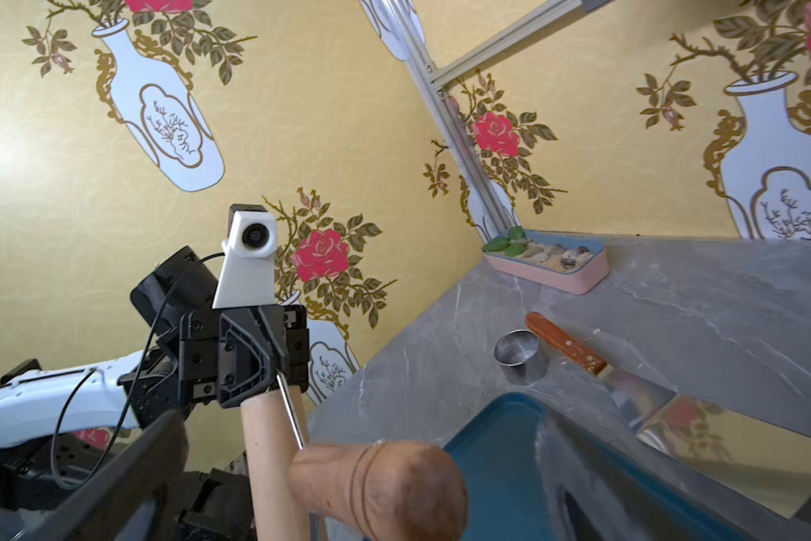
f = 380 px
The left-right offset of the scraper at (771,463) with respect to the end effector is 13.9in to the right.
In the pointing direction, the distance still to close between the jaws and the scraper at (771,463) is 5.6in.
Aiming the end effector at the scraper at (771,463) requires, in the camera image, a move down.
